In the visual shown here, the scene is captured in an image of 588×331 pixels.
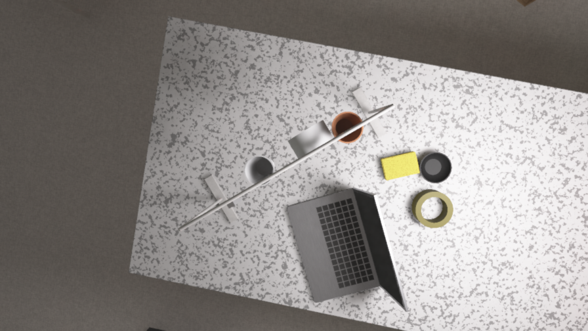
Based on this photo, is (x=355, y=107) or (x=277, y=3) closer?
(x=355, y=107)

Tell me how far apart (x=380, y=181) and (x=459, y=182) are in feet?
0.768

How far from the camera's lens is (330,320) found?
7.345 ft

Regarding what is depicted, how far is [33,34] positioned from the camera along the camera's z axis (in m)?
2.185

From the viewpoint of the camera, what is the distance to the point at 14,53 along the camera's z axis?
2.201 m

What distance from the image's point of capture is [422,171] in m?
1.197

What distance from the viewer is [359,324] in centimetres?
223.2

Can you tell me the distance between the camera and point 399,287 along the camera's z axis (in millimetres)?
1040

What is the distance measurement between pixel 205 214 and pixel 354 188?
511mm

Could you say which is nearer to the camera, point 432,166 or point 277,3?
point 432,166

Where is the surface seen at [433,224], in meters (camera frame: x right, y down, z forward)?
(0.408, 0.172, 1.174)

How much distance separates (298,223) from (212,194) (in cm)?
28.1

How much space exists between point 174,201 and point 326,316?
4.400 ft

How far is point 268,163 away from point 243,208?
0.306m

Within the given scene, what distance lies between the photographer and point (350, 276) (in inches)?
48.72

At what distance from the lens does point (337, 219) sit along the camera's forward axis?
122.4 cm

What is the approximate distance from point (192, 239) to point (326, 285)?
44.4cm

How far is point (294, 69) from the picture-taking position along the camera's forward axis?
120.2 centimetres

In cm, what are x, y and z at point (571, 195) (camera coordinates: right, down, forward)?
(82.5, 8.9, 119.1)

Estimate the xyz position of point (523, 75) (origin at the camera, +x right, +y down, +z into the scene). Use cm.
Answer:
(117.9, -46.0, 206.3)
